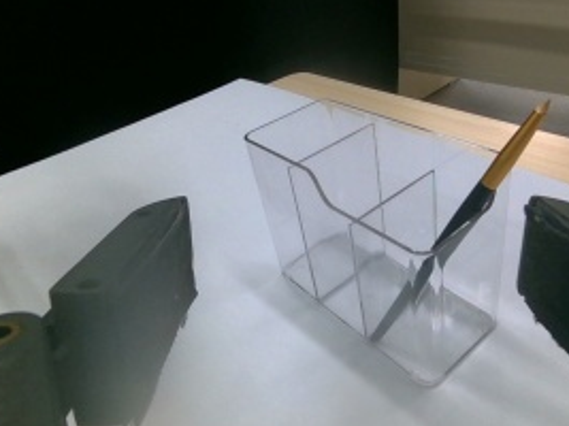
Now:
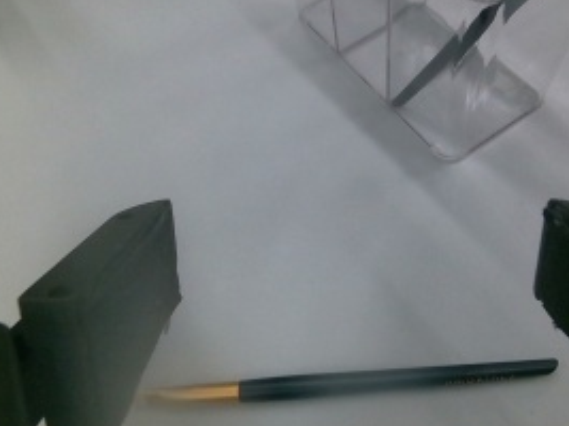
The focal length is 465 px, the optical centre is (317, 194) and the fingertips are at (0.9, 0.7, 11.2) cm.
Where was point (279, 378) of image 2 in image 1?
out of view
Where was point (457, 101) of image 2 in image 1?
[425, 329]
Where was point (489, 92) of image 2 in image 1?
[450, 318]
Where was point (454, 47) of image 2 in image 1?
[412, 286]
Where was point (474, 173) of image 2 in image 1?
[454, 395]
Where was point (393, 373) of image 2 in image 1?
out of view
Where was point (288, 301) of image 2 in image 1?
out of view
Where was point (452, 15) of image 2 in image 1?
[406, 262]
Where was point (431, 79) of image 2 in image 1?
[399, 315]
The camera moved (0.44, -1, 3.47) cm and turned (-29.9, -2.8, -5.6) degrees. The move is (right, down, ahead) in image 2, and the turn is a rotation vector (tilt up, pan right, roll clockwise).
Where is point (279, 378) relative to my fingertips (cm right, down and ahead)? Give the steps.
In image 1: out of view, so can't triangulate
Depth by eye ≈ 16.4 cm
Right of the camera = (x − centre x) × depth / focal length = (279 − 317) × 16.4 / 465 = -1.3 cm
Down from the camera = (y − centre y) × depth / focal length = (378 − 194) × 16.4 / 465 = 6.5 cm
Offset = (right, down, depth) − fingertips = (-1.3, 6.5, 16.4) − (0.9, 0.7, 11.2) = (-2.2, 5.8, 5.2) cm
Is that point where the fingertips would close? no
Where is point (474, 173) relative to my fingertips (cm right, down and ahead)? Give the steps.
In image 1: (454, 395)
Lens distortion: small, but the shift is too small to rely on once the turn is undone
Depth by eye ≈ 19.7 cm
Right of the camera = (x − centre x) × depth / focal length = (474 − 317) × 19.7 / 465 = 6.7 cm
Down from the camera = (y − centre y) × depth / focal length = (173 − 194) × 19.7 / 465 = -0.9 cm
Offset = (right, down, depth) − fingertips = (6.7, -0.9, 19.7) − (0.9, 0.7, 11.2) = (5.8, -1.6, 8.5) cm
Is that point where the fingertips would close? no
